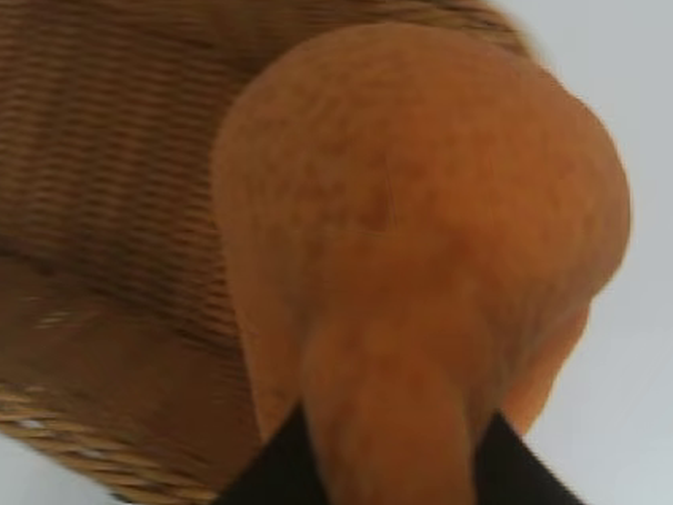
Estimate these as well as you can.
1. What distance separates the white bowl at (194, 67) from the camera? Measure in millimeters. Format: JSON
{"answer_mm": null}
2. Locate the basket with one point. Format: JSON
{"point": [69, 111]}
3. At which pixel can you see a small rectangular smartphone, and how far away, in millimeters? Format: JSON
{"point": null, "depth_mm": null}
